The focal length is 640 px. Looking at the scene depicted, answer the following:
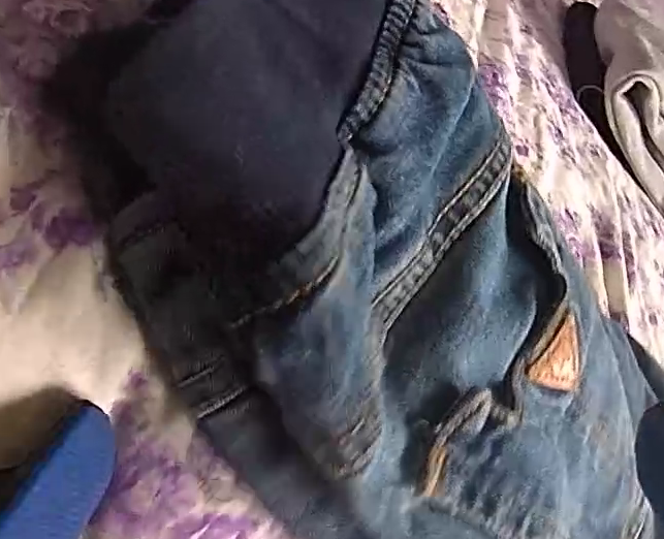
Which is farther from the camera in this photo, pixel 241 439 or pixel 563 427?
pixel 563 427

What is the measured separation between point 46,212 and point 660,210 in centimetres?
59.3

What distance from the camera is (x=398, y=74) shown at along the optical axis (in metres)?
0.141

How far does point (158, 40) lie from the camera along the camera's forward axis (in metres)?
0.101

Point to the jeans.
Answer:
[379, 297]

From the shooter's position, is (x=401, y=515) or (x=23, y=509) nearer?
(x=23, y=509)

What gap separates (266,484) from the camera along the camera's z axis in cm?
12.4

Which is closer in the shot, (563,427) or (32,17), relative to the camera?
(32,17)

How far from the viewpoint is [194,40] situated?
106mm

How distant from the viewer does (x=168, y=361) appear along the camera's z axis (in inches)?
4.76

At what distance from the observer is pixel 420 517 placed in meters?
0.125

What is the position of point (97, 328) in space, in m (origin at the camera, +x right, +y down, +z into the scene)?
(-0.044, 0.011, 0.113)

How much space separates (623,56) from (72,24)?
1.718 ft

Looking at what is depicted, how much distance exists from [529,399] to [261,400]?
78 mm

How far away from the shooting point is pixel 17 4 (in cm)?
13.0

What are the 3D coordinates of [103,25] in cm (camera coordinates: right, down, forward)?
(-6.0, -6.2, 14.9)

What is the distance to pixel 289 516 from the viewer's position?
0.127m

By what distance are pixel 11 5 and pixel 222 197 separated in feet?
0.265
